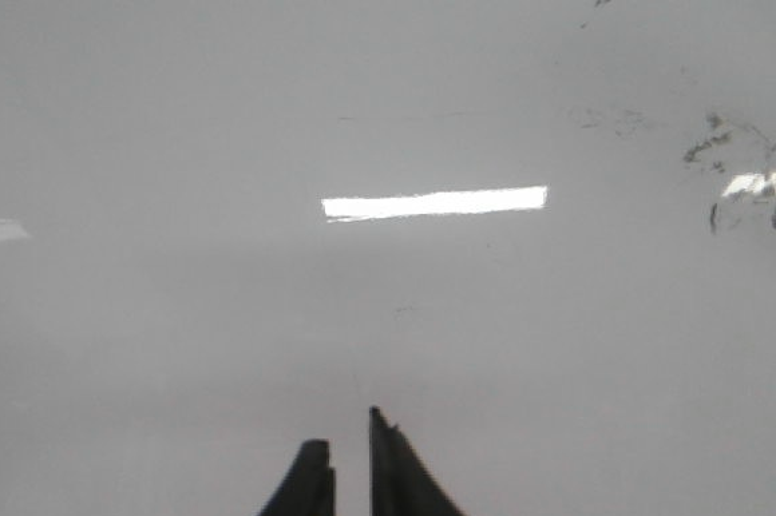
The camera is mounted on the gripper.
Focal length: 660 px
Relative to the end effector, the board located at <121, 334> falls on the left.
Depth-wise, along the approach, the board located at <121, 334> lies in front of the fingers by 0.232 metres.
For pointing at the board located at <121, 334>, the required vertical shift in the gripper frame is down.
